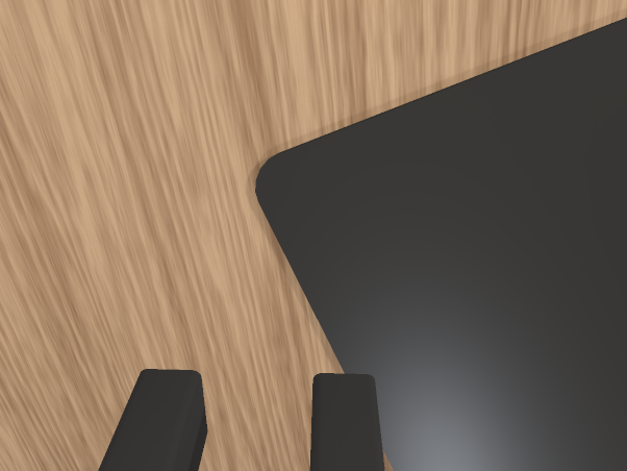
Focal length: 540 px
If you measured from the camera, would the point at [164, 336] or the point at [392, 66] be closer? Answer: point at [392, 66]
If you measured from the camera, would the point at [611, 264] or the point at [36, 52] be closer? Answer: point at [36, 52]
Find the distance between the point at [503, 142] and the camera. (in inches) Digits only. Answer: 5.3
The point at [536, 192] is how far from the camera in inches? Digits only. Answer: 5.6
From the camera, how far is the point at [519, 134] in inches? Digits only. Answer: 5.3
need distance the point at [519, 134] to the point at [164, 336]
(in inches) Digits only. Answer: 4.6
